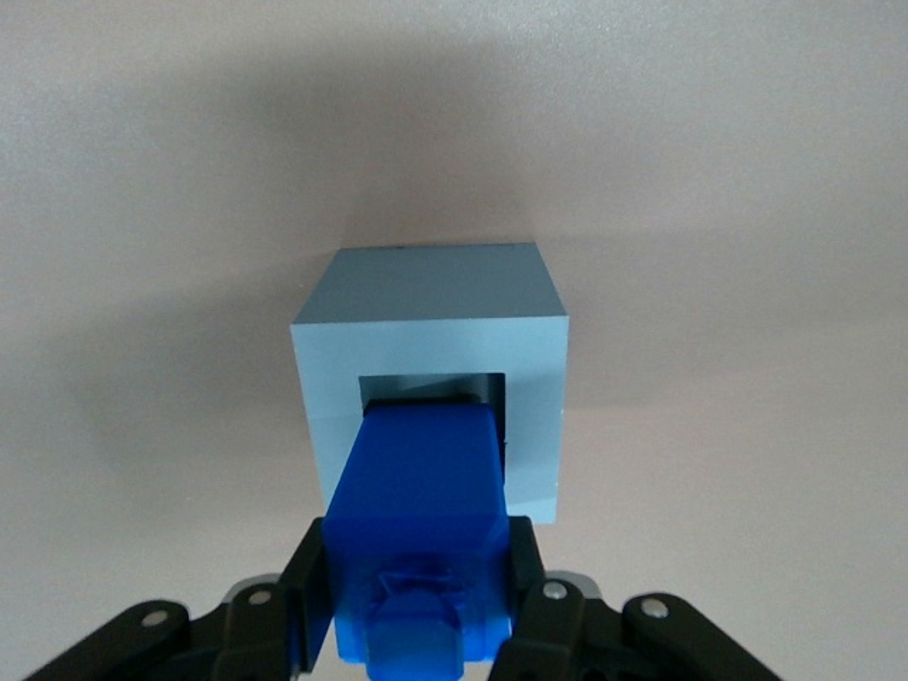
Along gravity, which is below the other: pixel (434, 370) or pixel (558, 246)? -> pixel (558, 246)
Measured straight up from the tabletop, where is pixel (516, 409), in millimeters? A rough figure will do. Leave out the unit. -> 81
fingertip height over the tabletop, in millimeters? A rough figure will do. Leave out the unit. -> 126
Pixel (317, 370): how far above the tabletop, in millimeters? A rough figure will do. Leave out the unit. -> 79
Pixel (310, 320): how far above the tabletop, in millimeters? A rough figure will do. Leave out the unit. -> 77
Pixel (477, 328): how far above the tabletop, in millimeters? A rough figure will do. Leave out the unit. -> 80
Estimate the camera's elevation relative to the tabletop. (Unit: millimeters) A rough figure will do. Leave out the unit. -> 243
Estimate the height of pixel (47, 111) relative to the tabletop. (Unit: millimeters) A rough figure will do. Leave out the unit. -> 0
